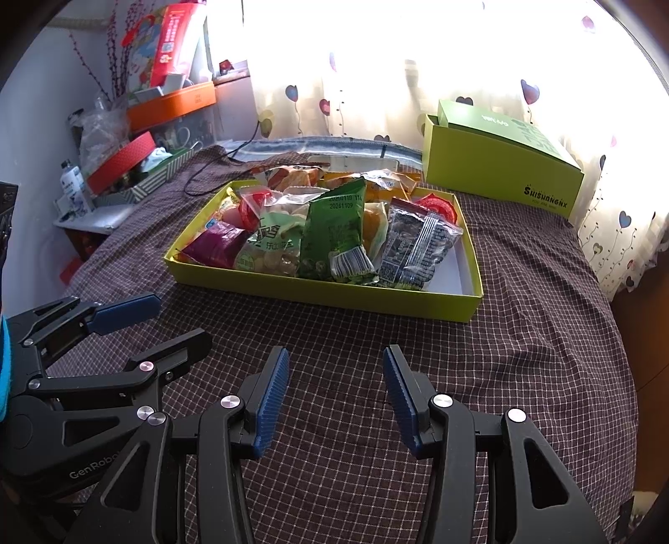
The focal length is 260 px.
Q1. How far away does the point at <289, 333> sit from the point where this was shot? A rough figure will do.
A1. 187 millimeters

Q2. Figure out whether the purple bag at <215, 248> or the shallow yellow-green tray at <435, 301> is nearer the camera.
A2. the shallow yellow-green tray

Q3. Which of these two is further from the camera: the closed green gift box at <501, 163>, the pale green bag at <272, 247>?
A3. the closed green gift box

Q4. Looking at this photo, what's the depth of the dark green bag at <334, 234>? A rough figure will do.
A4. 170 millimeters

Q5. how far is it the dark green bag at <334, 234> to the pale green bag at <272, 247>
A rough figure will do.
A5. 51 millimeters

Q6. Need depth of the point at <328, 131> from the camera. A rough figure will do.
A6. 602 millimeters

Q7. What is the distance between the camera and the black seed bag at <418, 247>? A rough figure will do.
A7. 186 millimeters

